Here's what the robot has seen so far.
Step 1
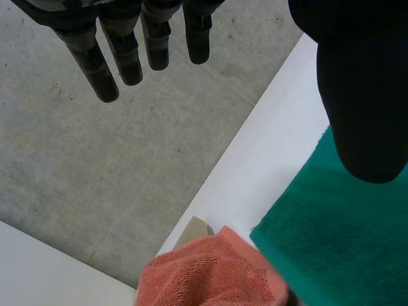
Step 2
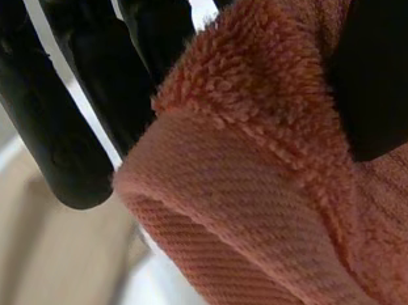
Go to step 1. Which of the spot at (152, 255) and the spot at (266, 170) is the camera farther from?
The spot at (152, 255)
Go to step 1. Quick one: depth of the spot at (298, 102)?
0.40m
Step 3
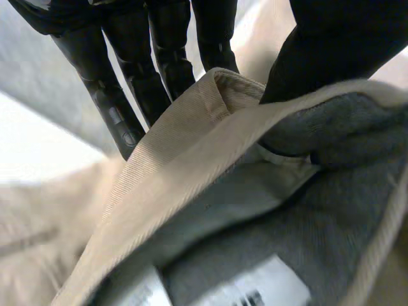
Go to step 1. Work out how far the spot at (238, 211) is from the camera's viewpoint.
0.36m
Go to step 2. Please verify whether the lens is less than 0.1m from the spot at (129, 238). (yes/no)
No
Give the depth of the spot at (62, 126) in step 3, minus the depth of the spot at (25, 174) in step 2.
0.21m
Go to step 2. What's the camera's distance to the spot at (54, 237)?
0.28m
